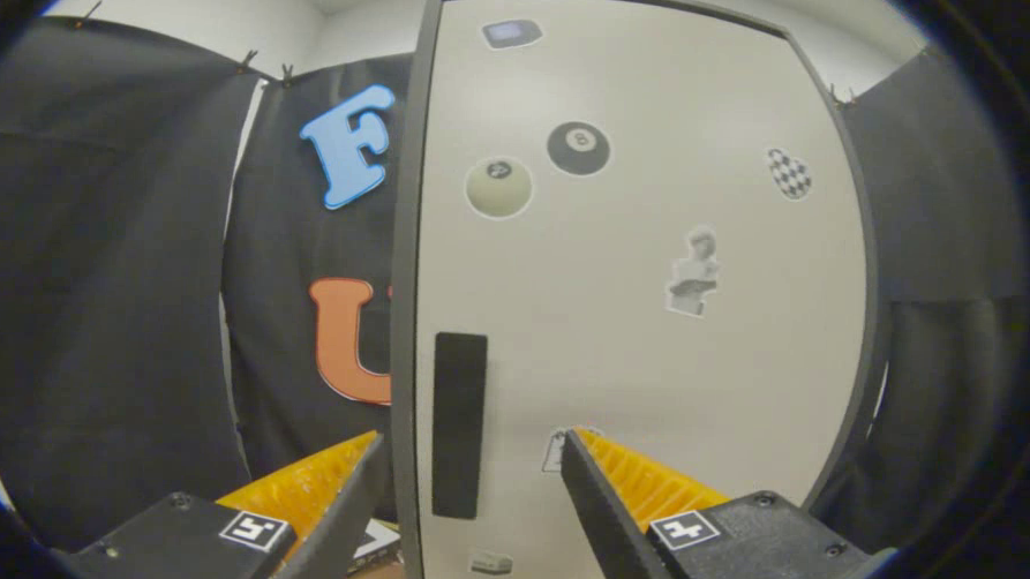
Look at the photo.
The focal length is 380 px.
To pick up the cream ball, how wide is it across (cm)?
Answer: 4.5 centimeters
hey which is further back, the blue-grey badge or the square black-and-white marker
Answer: the blue-grey badge
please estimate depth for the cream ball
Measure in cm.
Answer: 24.1 centimeters
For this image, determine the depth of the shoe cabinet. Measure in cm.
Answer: 22.3 centimeters
